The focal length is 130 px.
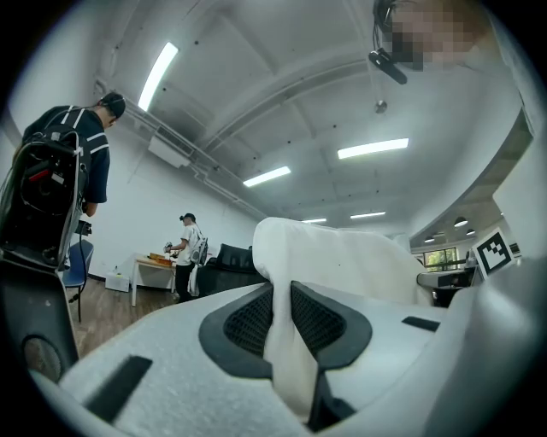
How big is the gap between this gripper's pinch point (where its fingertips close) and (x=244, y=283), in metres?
0.767

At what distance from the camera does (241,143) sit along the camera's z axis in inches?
108.65

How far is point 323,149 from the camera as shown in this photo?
9.037ft

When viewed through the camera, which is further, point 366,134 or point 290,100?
point 366,134

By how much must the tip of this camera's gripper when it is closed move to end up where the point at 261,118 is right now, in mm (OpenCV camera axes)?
(-321, -2024, 2023)

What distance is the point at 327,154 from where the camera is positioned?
9.460 feet

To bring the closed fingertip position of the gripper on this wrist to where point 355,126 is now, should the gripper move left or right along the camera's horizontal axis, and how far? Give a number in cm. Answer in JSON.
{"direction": "right", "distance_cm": 154.8}

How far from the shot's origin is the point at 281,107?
190.9 centimetres

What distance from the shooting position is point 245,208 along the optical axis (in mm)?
4237

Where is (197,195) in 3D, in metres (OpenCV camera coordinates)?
(-2.109, -0.648, 3.106)

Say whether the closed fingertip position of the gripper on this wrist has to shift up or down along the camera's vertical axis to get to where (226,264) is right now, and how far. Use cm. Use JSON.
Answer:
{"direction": "down", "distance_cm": 21.7}

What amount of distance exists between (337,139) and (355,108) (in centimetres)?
77.6

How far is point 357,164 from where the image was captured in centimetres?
297.8

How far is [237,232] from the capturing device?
13.236ft

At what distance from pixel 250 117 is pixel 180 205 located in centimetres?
252.3

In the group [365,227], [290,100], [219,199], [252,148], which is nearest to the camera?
[290,100]

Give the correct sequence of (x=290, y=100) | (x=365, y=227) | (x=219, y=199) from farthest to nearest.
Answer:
1. (x=365, y=227)
2. (x=219, y=199)
3. (x=290, y=100)

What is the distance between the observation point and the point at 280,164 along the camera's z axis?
338.5cm

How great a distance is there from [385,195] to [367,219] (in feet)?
4.248

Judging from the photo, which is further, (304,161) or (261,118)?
(304,161)

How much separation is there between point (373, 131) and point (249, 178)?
289.0 cm

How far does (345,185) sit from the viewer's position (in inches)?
154.88

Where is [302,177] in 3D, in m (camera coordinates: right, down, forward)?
(0.790, -1.275, 3.837)

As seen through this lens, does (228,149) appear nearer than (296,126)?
No

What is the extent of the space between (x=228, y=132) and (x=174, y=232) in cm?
255.8

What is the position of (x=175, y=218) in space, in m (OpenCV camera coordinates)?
(-2.385, -0.009, 2.593)

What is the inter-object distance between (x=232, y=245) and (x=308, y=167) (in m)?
3.178
